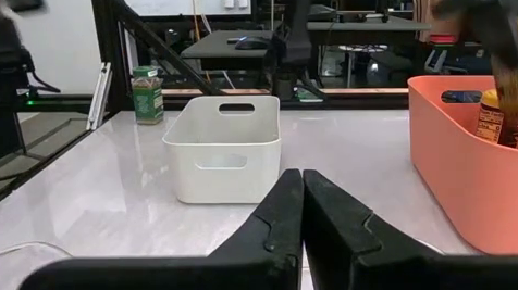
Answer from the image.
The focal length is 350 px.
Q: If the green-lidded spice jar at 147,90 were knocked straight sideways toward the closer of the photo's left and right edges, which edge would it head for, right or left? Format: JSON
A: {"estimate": "left"}
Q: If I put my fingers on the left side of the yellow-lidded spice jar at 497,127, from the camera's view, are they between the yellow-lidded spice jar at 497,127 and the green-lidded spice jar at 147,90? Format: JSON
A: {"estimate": "yes"}
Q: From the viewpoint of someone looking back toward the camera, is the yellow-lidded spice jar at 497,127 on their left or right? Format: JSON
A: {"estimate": "left"}
